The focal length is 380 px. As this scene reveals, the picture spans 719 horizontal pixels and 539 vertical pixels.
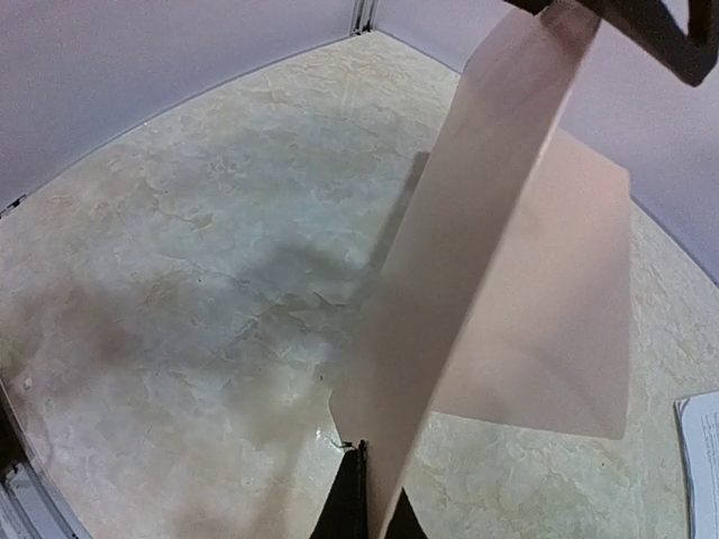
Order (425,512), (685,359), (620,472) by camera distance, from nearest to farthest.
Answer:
1. (425,512)
2. (620,472)
3. (685,359)

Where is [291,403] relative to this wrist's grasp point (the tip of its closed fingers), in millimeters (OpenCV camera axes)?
(-51, 43, 165)

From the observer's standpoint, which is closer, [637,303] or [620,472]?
[620,472]

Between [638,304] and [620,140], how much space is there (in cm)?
26.0

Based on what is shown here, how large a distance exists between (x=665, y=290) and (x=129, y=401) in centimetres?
58.8

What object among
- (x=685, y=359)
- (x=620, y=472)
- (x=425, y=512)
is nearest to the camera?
(x=425, y=512)

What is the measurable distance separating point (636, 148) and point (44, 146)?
793 millimetres

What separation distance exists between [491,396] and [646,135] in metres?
0.454

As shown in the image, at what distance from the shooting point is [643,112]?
41.3cm

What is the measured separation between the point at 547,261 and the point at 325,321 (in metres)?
0.232

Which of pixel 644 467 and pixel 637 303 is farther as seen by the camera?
pixel 637 303

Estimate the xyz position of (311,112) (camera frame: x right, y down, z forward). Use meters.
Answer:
(-0.059, -0.186, 0.431)

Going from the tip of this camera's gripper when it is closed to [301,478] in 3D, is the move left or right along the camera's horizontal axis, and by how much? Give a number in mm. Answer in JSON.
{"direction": "left", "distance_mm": 42}

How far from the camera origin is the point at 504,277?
33.8 centimetres

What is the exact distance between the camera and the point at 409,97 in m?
0.485

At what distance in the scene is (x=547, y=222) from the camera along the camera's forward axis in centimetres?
38.6

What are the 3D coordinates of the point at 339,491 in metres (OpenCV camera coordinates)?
(-0.005, 0.048, 0.073)

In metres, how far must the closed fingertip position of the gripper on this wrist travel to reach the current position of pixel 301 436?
0.173

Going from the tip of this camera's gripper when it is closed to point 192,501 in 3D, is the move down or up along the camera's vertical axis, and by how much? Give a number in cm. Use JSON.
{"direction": "down", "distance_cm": 10.4}

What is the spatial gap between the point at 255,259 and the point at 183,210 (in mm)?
91

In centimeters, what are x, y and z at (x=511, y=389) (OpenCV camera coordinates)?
(12.3, 9.9, 28.8)

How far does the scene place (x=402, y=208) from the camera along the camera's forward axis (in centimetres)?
37.3

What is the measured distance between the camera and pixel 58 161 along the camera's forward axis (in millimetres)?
347

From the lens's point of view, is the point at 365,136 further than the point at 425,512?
Yes

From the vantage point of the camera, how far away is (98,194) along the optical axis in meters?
0.321

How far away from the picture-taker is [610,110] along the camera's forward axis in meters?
0.448

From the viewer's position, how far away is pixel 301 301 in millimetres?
302
